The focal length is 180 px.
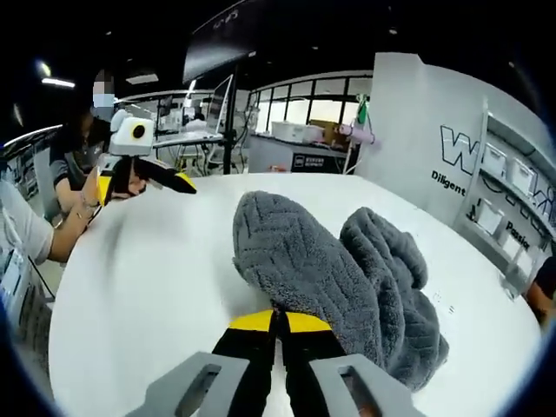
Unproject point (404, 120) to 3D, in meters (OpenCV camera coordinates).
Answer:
(1.646, -1.364, 1.698)

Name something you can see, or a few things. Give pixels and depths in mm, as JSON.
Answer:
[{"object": "towel", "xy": [334, 274], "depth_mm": 150}]

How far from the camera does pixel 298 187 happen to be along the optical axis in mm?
589

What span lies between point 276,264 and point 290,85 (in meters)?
5.640

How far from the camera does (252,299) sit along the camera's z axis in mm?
207

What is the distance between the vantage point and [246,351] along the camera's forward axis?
0.207 feet

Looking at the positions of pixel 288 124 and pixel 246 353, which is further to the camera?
pixel 288 124

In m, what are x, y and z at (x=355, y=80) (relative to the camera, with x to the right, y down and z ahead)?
(1.532, -2.876, 2.580)

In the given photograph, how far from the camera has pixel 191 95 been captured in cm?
515.3

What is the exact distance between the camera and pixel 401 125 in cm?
175.4

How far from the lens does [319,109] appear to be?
3.581 m

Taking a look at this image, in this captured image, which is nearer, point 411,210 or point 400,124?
point 411,210

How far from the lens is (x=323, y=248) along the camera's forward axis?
160 mm

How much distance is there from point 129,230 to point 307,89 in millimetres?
4974

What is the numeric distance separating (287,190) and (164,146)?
0.469m

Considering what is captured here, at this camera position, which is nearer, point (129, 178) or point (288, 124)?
point (129, 178)

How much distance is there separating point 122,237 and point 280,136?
2.301 m

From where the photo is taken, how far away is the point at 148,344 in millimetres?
121
